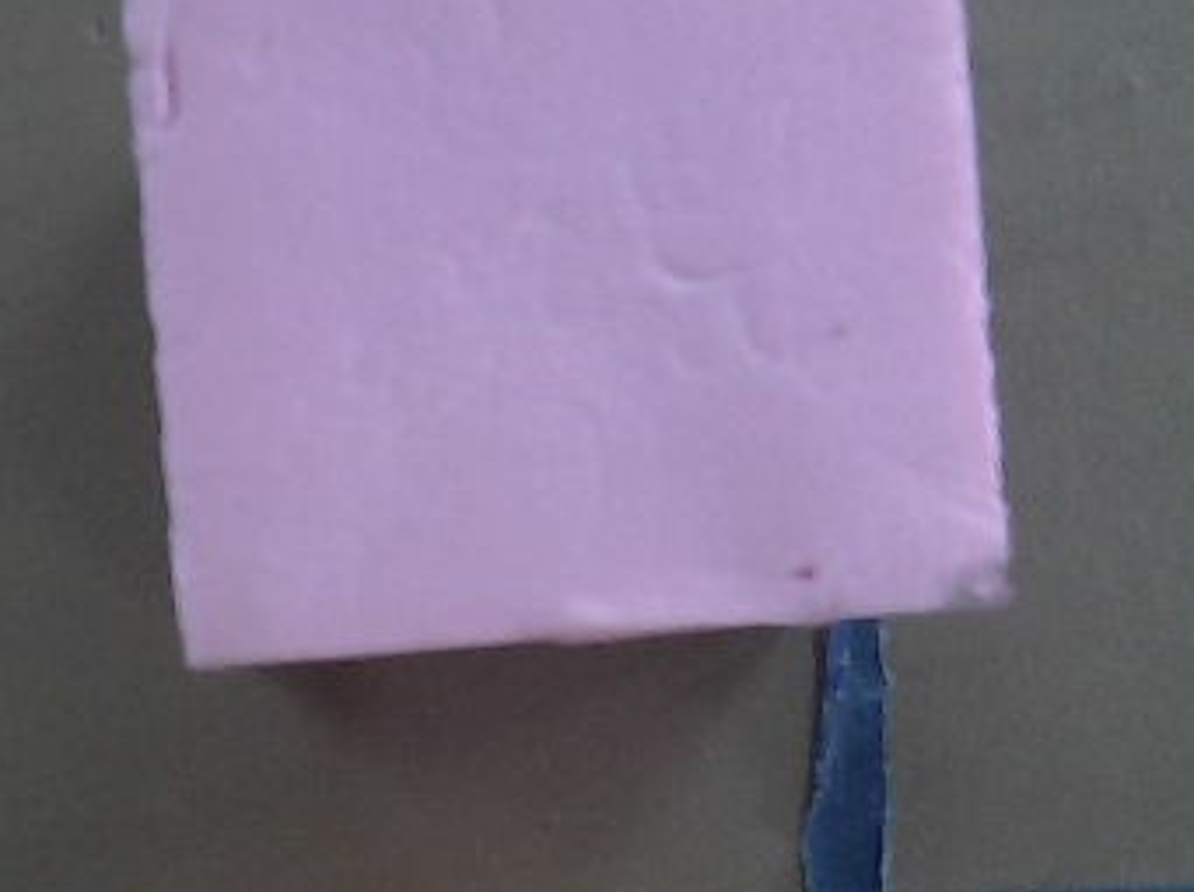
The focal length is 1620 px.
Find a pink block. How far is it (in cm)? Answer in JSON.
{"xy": [558, 141], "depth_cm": 11.9}
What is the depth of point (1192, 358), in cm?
18.1
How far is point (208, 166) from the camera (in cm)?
11.8
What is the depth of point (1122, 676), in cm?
18.1
